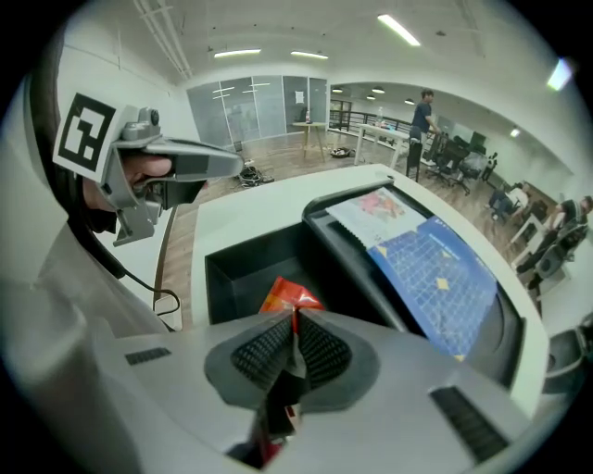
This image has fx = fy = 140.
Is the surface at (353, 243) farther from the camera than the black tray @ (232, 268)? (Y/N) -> N.
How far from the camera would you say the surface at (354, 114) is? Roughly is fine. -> 360 cm.
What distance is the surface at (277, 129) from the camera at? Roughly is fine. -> 392 cm.
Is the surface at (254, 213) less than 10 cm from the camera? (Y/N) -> N.
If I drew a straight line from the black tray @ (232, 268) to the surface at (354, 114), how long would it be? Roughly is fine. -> 585 cm.
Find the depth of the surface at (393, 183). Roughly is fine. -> 16 cm.
